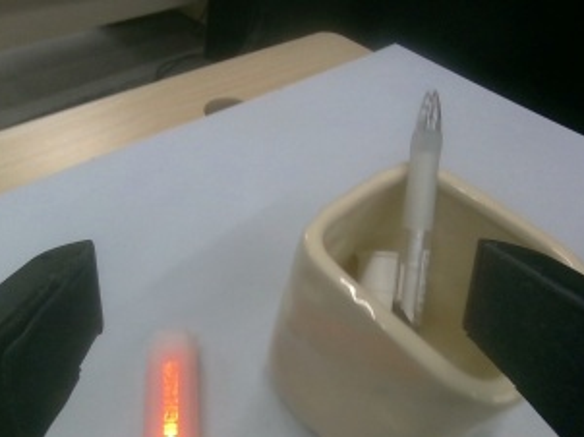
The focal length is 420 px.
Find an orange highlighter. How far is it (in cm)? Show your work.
Pixel: (171, 378)
Endpoints: (145, 398), (198, 398)
Apparent size = 198 − 145 = 53 px
Actual size ≈ 2.4 cm
Distance from the camera = focal length × actual size / apparent size = 420 × 2.4 / 53 = 19.0 cm
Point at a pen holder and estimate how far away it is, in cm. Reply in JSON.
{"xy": [391, 387], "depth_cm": 12.9}
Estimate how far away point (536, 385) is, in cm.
7.5
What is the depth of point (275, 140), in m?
0.357
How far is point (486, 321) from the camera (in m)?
0.089
